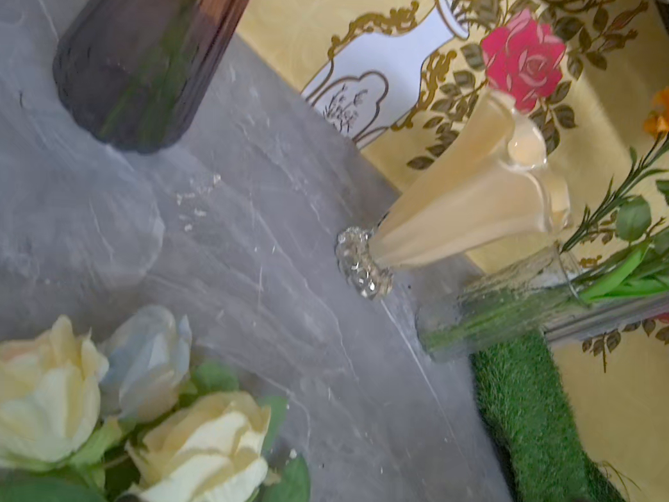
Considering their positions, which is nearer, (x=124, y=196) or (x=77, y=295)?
(x=77, y=295)

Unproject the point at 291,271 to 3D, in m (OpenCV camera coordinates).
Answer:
(-0.043, 0.021, 0.440)

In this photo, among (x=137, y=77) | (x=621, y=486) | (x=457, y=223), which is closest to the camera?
(x=137, y=77)

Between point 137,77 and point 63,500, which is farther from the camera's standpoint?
point 137,77

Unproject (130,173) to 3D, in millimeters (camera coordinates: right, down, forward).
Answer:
(-165, -58, 358)

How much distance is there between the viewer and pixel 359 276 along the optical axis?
1.655 ft

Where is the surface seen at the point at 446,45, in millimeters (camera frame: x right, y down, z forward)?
(147, -248, 569)

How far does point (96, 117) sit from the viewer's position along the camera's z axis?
33.2cm

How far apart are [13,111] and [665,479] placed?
3.188 feet

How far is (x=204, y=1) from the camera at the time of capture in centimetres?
28.5

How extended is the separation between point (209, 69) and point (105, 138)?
97 mm

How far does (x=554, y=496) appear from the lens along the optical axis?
23.47 inches

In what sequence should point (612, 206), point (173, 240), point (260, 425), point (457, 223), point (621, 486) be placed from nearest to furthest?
point (260, 425) → point (173, 240) → point (457, 223) → point (612, 206) → point (621, 486)

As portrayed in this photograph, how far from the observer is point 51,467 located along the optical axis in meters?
0.188

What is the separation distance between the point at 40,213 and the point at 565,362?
3.144 ft

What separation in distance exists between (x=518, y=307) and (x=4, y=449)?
0.458 meters

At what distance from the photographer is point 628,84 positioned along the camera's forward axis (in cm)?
57.6

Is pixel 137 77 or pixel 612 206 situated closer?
pixel 137 77

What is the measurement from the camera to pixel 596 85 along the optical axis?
58.1 centimetres

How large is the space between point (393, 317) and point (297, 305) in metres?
0.156

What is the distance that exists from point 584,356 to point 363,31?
75.0 centimetres

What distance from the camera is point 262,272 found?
0.412 metres

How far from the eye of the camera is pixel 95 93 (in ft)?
1.053
